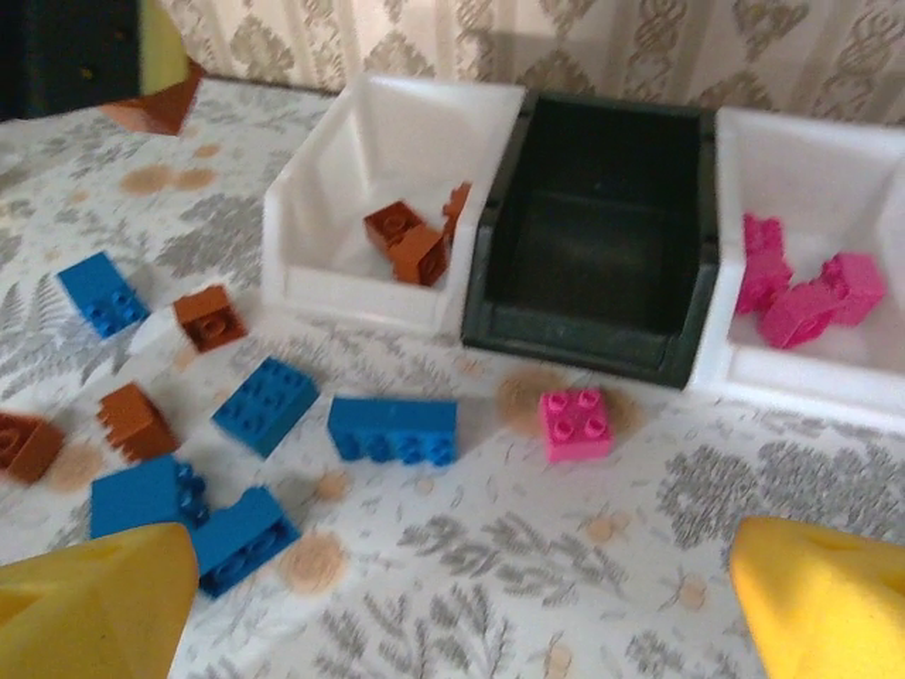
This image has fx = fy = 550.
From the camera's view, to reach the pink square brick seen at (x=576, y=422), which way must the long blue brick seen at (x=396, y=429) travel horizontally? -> Right
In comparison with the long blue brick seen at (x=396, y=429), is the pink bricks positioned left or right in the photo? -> Right
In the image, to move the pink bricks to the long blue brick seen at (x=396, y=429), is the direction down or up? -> Down
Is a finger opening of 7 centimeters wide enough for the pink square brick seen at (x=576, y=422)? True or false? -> True
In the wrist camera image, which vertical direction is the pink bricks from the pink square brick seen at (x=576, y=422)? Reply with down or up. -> Up
